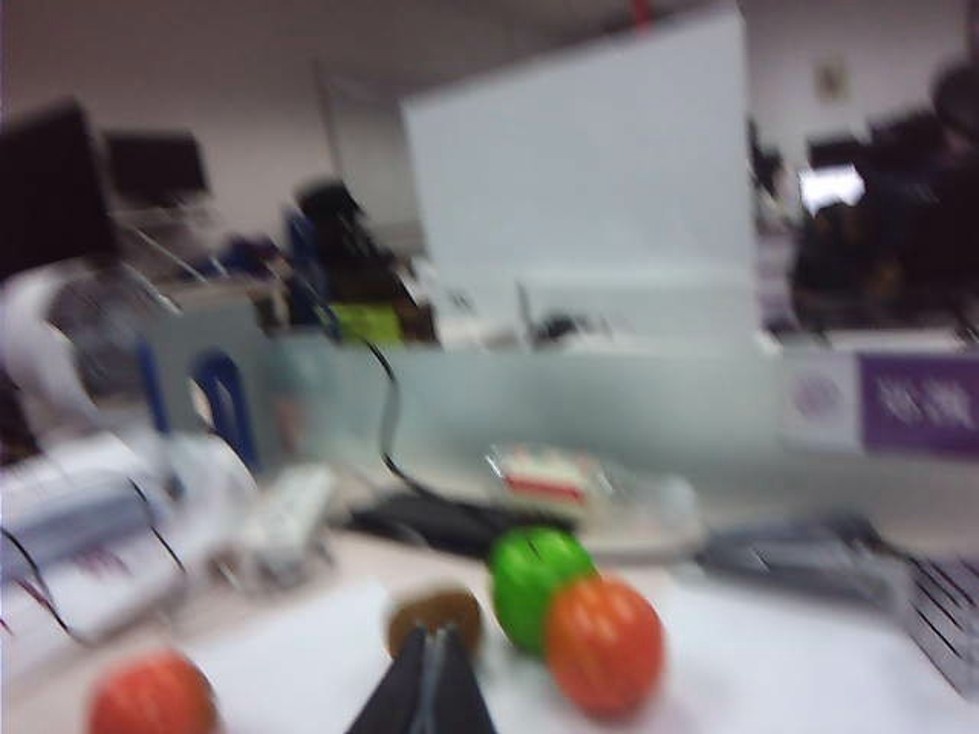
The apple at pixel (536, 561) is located 0.418 m from the end effector's fingertips.
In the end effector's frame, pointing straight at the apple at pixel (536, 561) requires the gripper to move down.
